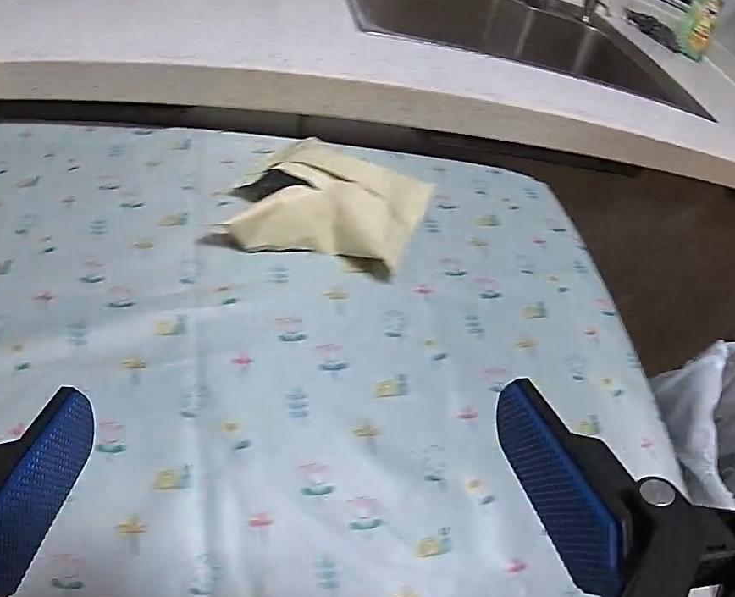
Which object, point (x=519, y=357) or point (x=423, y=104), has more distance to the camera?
Point (x=423, y=104) lies farther out.
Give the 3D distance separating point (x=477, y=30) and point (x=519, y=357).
That's roughly 75.1cm.
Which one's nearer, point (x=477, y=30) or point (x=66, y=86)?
Point (x=66, y=86) is the nearer one.
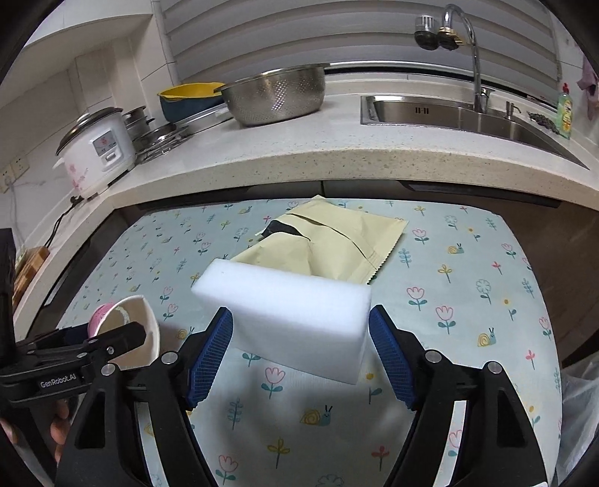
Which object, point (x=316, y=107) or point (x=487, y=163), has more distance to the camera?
Point (x=316, y=107) lies farther out.
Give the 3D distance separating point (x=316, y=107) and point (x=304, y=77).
That's roughly 8.3cm.
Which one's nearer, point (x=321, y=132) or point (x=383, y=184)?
Point (x=383, y=184) is the nearer one.
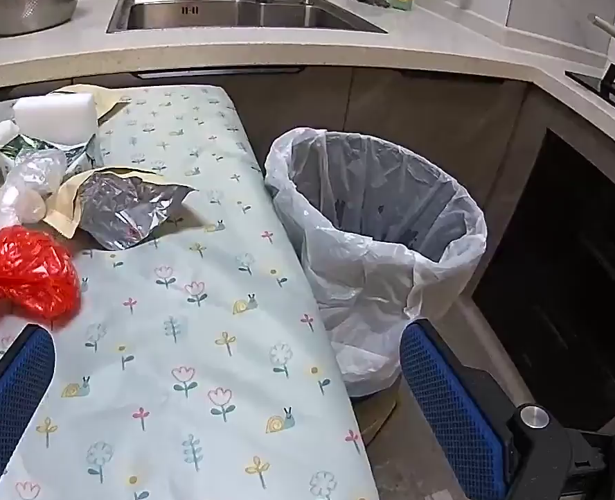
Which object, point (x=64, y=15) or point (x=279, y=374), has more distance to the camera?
Point (x=64, y=15) lies farther out.
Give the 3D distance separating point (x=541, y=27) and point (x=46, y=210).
That's roughly 126.0cm.
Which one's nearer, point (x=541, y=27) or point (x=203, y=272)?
Point (x=203, y=272) is the nearer one.
